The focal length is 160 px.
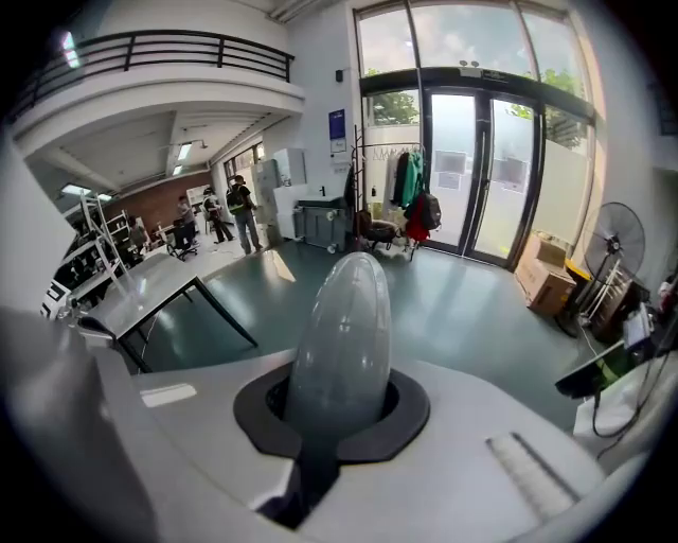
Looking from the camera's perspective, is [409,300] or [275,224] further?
[275,224]

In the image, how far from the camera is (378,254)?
7.624ft

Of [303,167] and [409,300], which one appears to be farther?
[303,167]

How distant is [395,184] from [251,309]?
210.5 centimetres

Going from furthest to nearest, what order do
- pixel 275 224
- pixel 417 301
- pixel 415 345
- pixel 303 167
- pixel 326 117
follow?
pixel 275 224
pixel 303 167
pixel 326 117
pixel 417 301
pixel 415 345

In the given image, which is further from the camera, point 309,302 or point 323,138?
point 323,138

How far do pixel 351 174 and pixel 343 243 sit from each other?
104.5cm

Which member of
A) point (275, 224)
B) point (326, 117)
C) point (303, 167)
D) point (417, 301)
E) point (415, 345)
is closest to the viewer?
point (415, 345)

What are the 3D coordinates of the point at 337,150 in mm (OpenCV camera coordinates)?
(-46, -1796, 2165)

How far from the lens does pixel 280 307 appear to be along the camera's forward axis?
1.467 metres

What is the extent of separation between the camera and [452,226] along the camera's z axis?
6.635 feet

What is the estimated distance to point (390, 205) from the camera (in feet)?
6.349

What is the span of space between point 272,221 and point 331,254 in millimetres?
1695

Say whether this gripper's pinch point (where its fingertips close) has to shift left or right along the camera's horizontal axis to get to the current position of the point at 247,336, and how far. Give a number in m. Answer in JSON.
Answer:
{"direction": "left", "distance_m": 0.667}

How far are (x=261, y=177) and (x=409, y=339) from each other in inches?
142.28

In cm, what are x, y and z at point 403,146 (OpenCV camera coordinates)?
(85.5, -162.7, 180.9)

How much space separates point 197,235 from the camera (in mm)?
4700

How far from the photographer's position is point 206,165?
4636 mm

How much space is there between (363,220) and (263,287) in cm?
167.1

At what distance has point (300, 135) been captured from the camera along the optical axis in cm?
236.6

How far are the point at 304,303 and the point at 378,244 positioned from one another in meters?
1.628

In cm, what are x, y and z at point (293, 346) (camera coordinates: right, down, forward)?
(-34.7, 59.9, 109.9)

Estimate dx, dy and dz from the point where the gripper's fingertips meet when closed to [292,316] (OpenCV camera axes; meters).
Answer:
(-0.417, 0.398, 1.257)

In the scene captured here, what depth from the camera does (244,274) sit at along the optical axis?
2025mm

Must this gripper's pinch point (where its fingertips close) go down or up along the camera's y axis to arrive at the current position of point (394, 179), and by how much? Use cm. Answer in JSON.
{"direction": "up", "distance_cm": 108.3}

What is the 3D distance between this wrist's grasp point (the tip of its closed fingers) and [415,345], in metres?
1.235

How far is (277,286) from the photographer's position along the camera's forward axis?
175.3 cm
